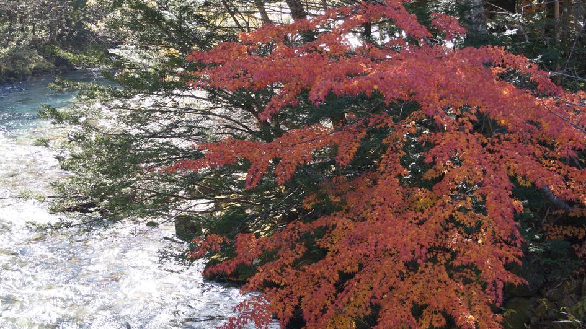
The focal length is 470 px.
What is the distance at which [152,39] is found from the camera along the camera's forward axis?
35.6ft

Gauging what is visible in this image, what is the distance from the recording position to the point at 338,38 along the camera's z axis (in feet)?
28.4

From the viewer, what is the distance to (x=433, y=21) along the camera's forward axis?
9.26 meters

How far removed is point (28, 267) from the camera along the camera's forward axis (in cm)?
1148

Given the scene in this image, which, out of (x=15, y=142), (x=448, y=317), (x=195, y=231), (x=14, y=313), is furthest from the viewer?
(x=15, y=142)

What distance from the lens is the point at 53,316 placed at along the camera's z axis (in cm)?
966

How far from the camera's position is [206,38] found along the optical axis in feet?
35.2

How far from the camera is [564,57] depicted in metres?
10.7

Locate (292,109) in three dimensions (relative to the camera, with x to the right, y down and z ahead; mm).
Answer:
(-12, -1223, 10326)

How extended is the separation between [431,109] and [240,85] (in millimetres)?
3461

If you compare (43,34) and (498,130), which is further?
(43,34)

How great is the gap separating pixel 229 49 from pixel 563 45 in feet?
25.4

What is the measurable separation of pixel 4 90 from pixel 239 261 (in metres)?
24.0

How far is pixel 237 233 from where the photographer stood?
940 cm

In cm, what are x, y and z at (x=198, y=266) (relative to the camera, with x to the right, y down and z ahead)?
(-238, 258, 1175)

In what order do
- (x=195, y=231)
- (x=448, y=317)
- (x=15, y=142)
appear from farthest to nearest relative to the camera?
(x=15, y=142) > (x=195, y=231) > (x=448, y=317)

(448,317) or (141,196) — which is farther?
(141,196)

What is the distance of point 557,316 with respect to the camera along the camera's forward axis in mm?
7048

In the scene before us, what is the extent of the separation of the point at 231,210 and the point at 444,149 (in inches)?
186

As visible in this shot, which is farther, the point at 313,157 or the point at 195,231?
the point at 195,231

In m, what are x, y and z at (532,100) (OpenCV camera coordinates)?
(3.55, -0.95, 6.84)

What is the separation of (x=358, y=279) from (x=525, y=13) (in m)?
10.7

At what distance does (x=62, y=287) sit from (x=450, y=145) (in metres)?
9.03
